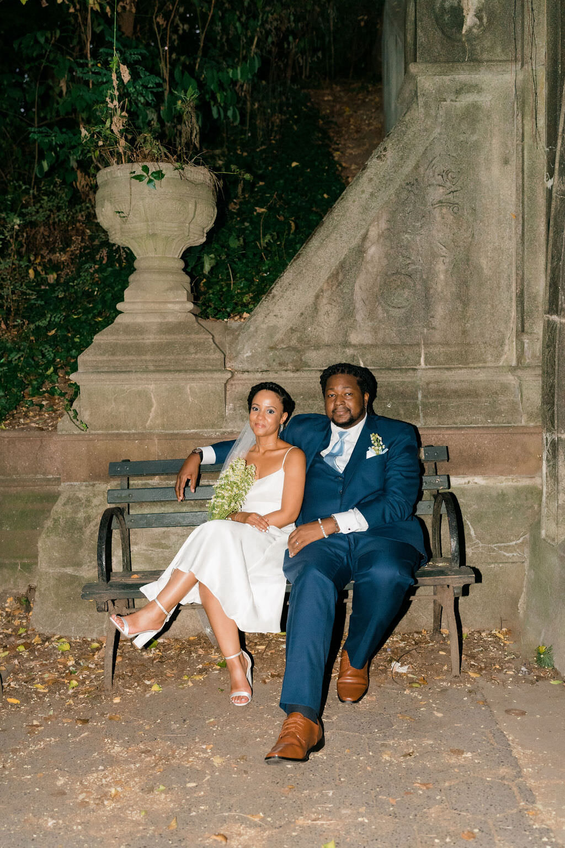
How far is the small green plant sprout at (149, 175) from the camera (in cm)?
464.8
